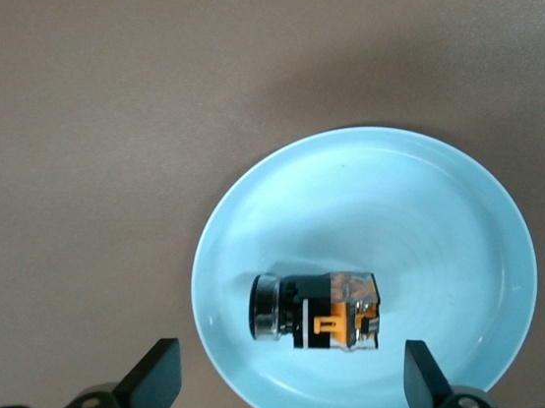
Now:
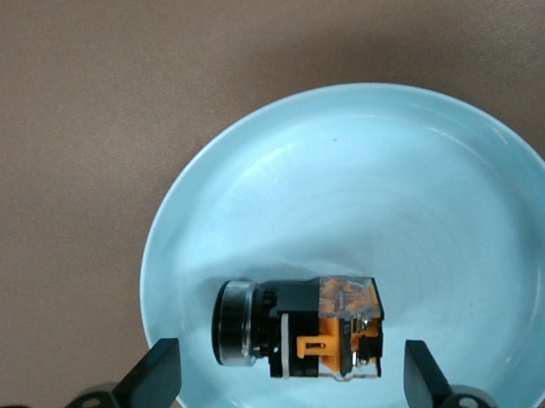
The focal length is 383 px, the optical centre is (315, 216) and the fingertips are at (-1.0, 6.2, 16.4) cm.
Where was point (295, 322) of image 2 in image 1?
[313, 306]
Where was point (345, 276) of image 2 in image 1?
[350, 272]
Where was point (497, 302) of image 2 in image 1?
[470, 293]
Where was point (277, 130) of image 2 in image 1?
[299, 159]
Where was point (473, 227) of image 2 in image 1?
[451, 235]
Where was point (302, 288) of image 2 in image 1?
[316, 281]
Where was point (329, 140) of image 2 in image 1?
[338, 166]
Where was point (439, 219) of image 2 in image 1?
[424, 228]
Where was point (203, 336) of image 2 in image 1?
[239, 318]
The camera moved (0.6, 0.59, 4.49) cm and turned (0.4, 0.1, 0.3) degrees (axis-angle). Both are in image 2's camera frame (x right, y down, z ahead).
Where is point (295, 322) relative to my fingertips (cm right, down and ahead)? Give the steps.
Same point in image 1: (313, 306)
Lens distortion: small
Without the rotation = (313, 306) rotated by (-0.4, -0.1, -0.3) degrees = (313, 309)
Disparity in x = 313 - 295 = 18 px
Pixels from centre = 313 - 315 = -2 px
Depth = (focal length * move right - pixels from centre * move ahead) / disparity = (383 * 0.6 - (-2) * 4.49) / 18 = (229.8 - (-8.98)) / 18 = 238.78 / 18 = 13.3 cm
Right of the camera = (x - centre x) * depth / focal length = (295 - 315) * 13.3 / 383 = -0.7 cm
Down from the camera = (y - centre y) * depth / focal length = (322 - 216) * 13.3 / 383 = 3.7 cm
Offset = (right, down, depth) - fingertips = (-0.7, 3.7, 13.3) - (-1.0, 6.2, 16.4) = (0.3, -2.5, -3.1) cm
Between the fingers? no
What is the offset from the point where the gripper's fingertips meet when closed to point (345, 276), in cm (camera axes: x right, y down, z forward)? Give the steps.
Same point in image 1: (350, 272)
Lens distortion: small
Without the rotation = (350, 272) rotated by (-0.4, -0.1, -0.3) degrees = (350, 275)
Disparity in x = 350 - 345 = 5 px, too small to triangulate
Depth by eye ≈ 17.0 cm
Right of the camera = (x - centre x) * depth / focal length = (345 - 315) * 17.0 / 383 = 1.3 cm
Down from the camera = (y - centre y) * depth / focal length = (276 - 216) * 17.0 / 383 = 2.7 cm
Offset = (right, down, depth) - fingertips = (1.3, 2.7, 17.0) - (-1.0, 6.2, 16.4) = (2.3, -3.5, 0.6) cm
Between the fingers? no
